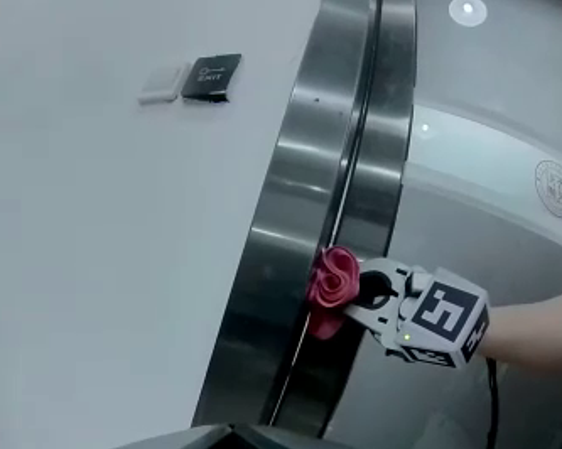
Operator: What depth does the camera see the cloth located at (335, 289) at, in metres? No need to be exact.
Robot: about 0.29 m
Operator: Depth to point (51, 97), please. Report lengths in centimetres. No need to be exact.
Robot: about 55 cm
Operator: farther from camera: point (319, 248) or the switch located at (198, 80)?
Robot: the switch located at (198, 80)
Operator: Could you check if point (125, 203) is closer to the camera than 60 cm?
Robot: yes
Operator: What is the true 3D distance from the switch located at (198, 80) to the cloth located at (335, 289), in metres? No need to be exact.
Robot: about 0.38 m
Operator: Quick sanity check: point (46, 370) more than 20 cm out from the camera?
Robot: yes
